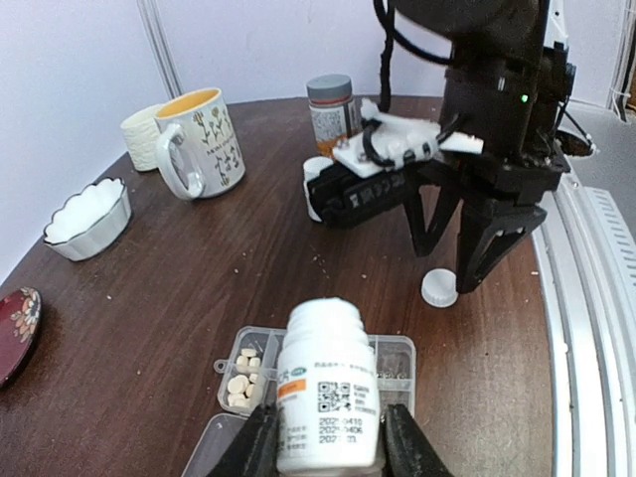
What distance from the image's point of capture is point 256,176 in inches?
16.71

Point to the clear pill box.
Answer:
(400, 350)

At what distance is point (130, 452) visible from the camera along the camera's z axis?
0.19m

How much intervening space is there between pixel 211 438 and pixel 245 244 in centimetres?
19.1

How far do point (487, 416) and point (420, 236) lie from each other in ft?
0.46

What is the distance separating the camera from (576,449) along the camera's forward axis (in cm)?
14.8

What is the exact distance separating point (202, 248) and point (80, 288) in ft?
0.55

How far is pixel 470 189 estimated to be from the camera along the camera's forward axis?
0.17 m

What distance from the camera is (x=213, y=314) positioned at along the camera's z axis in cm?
27.4

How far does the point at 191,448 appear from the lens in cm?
19.1

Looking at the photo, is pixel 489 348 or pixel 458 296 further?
pixel 458 296

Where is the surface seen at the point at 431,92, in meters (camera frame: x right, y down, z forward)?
(0.202, -0.301, 0.578)

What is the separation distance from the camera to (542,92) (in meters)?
0.33

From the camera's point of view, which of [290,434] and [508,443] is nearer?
[290,434]

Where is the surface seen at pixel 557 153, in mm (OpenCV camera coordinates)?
(313, -129, 367)

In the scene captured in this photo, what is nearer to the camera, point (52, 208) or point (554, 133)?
point (554, 133)

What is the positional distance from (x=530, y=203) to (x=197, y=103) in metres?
0.39

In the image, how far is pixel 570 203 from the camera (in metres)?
0.30

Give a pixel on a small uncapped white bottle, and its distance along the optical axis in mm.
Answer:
(325,397), 83 mm

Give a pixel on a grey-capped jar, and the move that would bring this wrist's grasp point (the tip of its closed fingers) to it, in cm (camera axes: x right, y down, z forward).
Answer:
(331, 109), offset (0.3, -20.6, 25.4)
